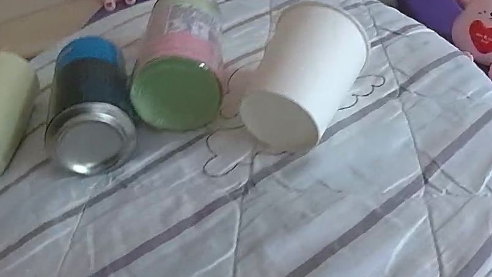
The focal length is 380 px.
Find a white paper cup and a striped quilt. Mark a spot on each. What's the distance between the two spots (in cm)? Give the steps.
White paper cup: at (302, 75), depth ~ 21.2 cm
Striped quilt: at (266, 258), depth ~ 19.5 cm
Difference in the image plane ~ 10.6 cm
Depth difference = 21.2 - 19.5 = 1.7 cm
Straight-line distance = sqrt(difference in the image plane**2 + depth difference**2) = sqrt(10.6**2 + 1.7**2) = 10.7 cm
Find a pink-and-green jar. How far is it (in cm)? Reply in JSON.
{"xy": [180, 67], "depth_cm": 24.0}
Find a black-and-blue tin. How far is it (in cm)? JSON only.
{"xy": [90, 117], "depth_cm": 22.8}
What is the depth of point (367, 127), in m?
0.24
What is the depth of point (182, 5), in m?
0.29
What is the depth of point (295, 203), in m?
0.21
